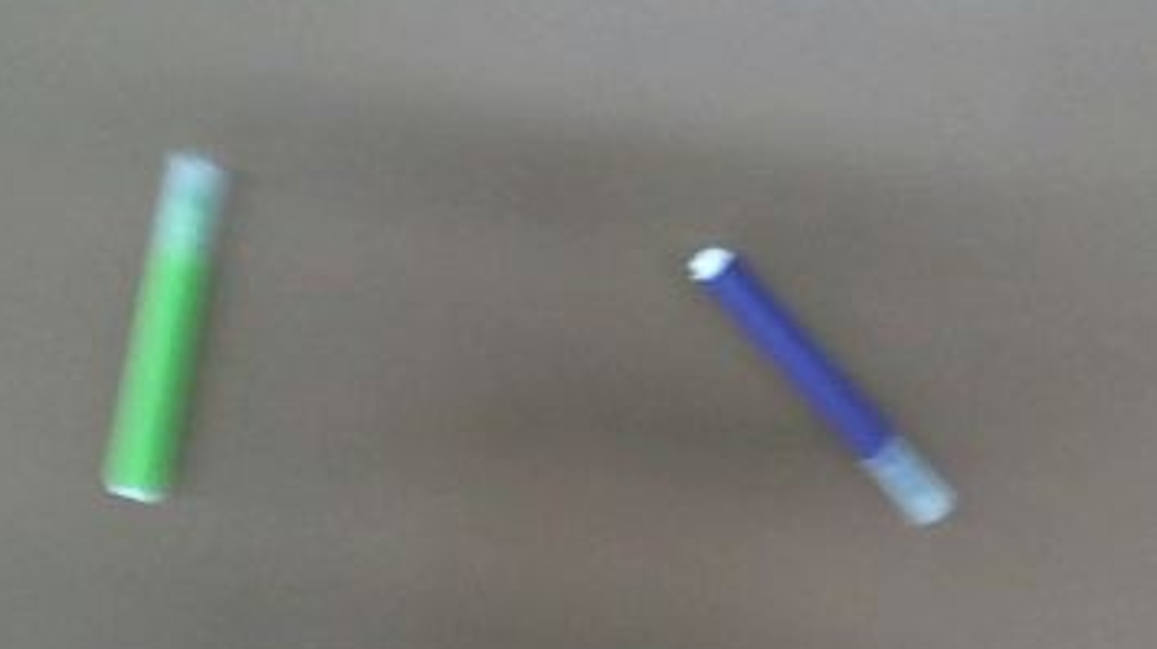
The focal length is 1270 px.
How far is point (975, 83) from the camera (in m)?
0.44
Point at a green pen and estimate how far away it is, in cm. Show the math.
Location: (142, 457)
Endpoints: (134, 496), (201, 159)
Apparent size = √((201 - 134)² + (496 - 159)²) = 344 px
Real size ≈ 13.0 cm
Distance from the camera = focal length · real size / apparent size = 1270 · 13.0 / 344 = 48.0 cm
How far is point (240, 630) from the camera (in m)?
0.49
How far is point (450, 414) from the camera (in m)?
0.47
